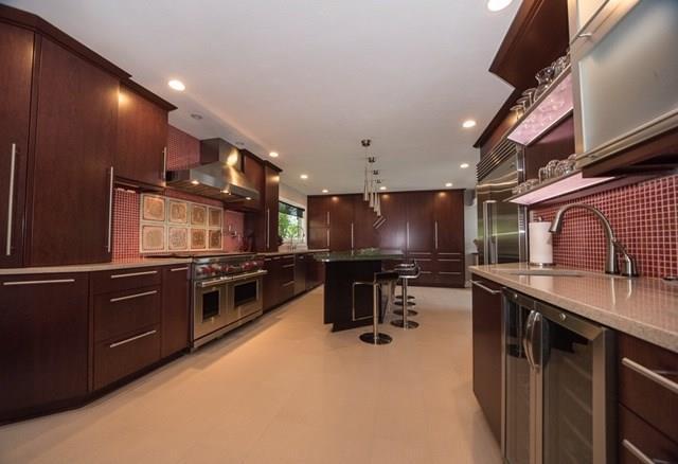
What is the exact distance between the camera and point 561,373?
85cm

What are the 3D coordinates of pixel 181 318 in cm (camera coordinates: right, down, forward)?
(-148, 81, 244)

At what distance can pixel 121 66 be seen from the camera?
6.74ft

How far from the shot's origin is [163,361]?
2297 millimetres

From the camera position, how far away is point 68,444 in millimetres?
1377

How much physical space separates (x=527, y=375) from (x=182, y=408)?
1974 millimetres

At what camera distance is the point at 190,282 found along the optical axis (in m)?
2.56

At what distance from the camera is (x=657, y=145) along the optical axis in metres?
0.82

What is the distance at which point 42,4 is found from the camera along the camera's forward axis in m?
1.54

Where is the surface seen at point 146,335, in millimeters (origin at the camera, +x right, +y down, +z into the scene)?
(-1550, 833, 2088)

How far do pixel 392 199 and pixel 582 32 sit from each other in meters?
5.83

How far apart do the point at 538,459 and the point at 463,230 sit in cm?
603

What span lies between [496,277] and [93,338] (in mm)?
2490

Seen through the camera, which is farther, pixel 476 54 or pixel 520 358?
pixel 476 54

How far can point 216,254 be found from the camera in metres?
2.98

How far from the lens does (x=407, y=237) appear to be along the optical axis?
22.1ft

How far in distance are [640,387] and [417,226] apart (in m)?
6.36

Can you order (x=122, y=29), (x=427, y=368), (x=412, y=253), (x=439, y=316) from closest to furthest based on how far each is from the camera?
(x=122, y=29)
(x=427, y=368)
(x=439, y=316)
(x=412, y=253)

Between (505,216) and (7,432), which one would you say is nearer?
(7,432)

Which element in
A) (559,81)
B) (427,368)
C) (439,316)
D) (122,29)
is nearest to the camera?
(559,81)

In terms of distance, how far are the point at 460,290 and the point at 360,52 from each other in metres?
5.58

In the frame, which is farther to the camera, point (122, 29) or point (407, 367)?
point (407, 367)

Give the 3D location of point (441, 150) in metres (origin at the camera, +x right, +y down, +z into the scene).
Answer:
(1.55, -1.23, 3.92)
